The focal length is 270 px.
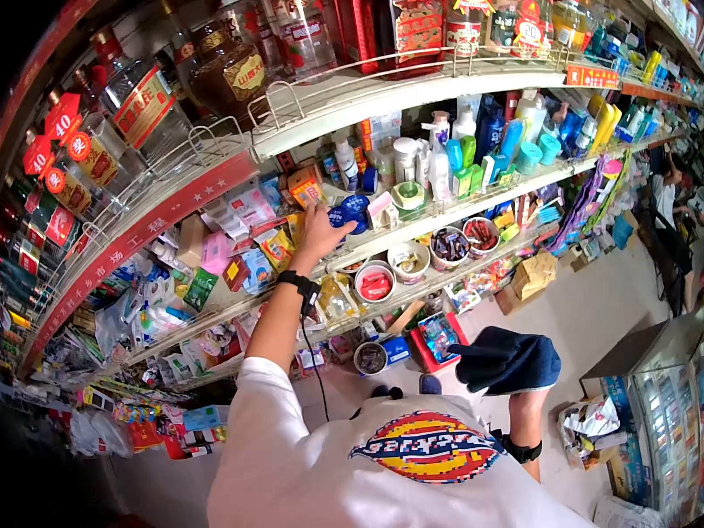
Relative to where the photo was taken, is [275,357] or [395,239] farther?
[395,239]

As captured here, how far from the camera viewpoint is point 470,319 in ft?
4.998

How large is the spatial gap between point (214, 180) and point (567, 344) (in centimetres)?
202.8

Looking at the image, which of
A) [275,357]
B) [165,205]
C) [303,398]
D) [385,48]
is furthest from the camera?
[303,398]

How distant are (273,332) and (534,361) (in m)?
0.432

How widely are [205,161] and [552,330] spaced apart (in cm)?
196.7

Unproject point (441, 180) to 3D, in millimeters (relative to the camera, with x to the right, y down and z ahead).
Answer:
(204, -196, 583)

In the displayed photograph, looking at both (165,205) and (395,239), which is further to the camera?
(395,239)

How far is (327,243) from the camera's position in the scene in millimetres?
543

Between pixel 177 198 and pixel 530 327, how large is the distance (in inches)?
74.16

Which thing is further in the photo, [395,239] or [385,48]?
[395,239]

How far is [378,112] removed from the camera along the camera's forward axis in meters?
0.325

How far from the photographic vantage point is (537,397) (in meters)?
0.303

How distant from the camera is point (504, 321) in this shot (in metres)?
1.485

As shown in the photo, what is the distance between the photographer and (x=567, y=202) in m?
1.015

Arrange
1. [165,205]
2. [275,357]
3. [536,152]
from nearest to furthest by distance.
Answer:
[165,205]
[275,357]
[536,152]

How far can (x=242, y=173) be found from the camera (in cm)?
32.5

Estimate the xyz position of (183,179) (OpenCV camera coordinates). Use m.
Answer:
(-0.236, -0.115, 0.308)

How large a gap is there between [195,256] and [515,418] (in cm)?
80.8

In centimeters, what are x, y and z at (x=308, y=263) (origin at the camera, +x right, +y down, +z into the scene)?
(-8.2, -0.1, 50.8)

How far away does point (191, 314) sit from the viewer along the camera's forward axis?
647 millimetres

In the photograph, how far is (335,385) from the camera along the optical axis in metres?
1.352

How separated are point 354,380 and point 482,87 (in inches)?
59.58
